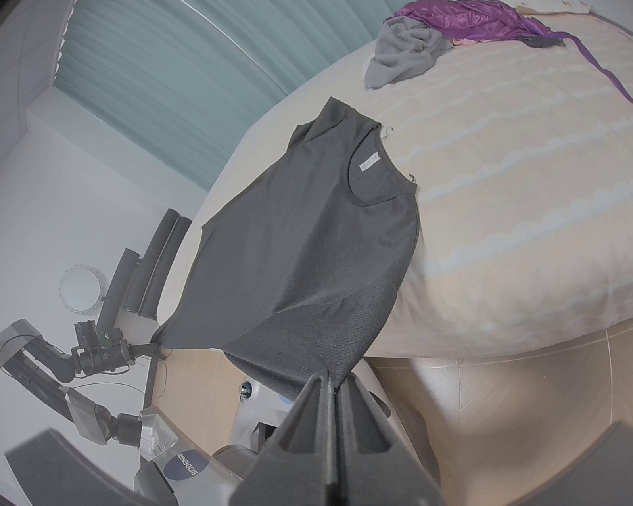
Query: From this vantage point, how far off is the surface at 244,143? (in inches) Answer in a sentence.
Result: Judging by eye, the surface at 244,143 is 47.2 inches from the camera.
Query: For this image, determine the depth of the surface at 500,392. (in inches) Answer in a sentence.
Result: The distance from the camera to the surface at 500,392 is 11.8 inches.
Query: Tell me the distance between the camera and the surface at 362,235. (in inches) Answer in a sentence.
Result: The surface at 362,235 lies at roughly 8.4 inches from the camera.
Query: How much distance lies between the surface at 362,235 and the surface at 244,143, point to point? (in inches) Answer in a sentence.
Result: The estimated distance from the surface at 244,143 to the surface at 362,235 is 51.3 inches.
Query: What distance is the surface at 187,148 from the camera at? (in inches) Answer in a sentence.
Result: The photo places the surface at 187,148 at a depth of 77.8 inches.
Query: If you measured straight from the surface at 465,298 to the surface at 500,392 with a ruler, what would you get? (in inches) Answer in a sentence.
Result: The straight-line distance between the surface at 465,298 and the surface at 500,392 is 17.4 inches.
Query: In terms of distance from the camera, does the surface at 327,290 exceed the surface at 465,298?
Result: yes
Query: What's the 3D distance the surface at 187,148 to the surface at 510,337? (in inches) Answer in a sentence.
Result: The surface at 187,148 and the surface at 510,337 are 109.0 inches apart.
